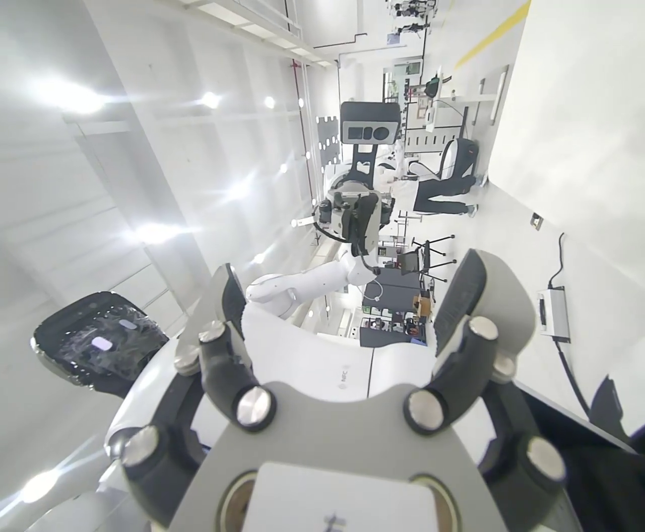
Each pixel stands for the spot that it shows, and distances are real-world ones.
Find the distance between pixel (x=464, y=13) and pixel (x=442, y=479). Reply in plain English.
Close to 5.27 meters.

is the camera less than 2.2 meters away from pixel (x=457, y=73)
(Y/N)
N

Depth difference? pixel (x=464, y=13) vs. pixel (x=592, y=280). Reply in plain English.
It's 2.32 meters deeper.

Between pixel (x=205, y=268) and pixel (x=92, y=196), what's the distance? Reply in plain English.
roughly 1.76 meters

